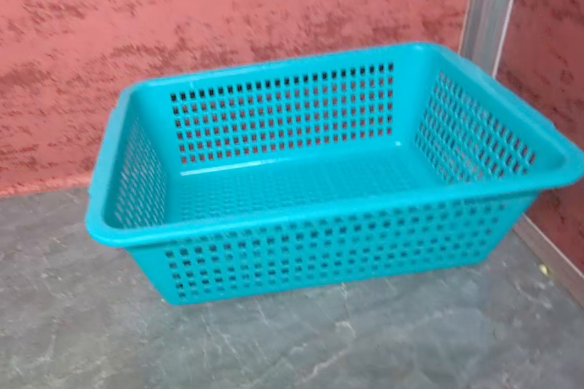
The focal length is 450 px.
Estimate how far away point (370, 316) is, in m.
0.358
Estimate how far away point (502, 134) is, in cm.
38.3
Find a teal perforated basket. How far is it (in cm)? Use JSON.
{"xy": [363, 164], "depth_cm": 51.1}
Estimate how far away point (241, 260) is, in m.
0.339
